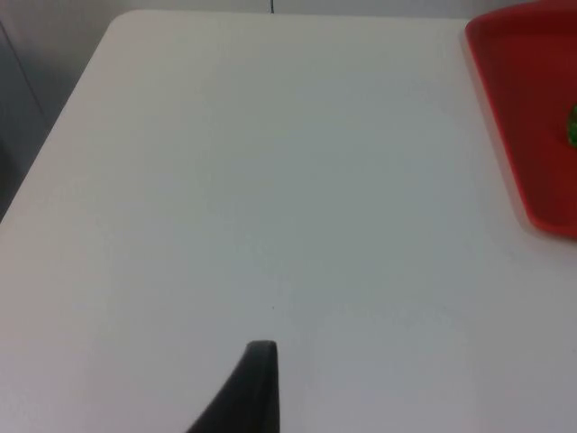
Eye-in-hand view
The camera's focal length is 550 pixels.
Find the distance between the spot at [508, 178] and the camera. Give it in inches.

around 21.2in

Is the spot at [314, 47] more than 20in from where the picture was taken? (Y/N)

Y

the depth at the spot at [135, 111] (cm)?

around 61.5cm

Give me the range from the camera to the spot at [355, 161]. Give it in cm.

around 55.7cm

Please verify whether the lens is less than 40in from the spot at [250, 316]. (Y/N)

Y

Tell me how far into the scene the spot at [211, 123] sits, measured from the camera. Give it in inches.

around 23.6in

